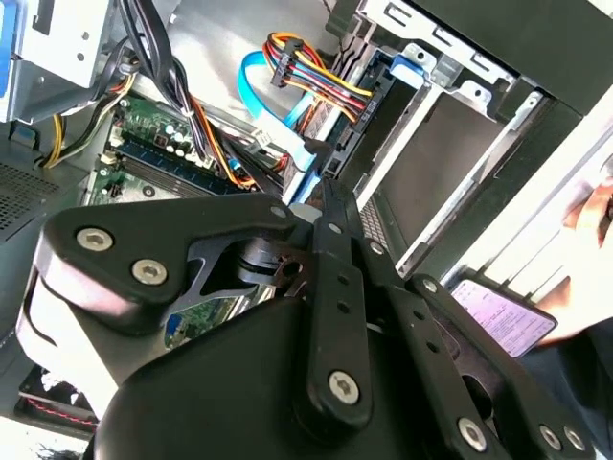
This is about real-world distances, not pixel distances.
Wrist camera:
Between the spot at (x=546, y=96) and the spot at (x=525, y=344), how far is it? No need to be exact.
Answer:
About 42 cm apart.
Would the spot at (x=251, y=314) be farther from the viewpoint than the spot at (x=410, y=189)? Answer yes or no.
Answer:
No.
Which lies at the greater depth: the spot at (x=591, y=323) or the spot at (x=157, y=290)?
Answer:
The farther one is the spot at (x=591, y=323).
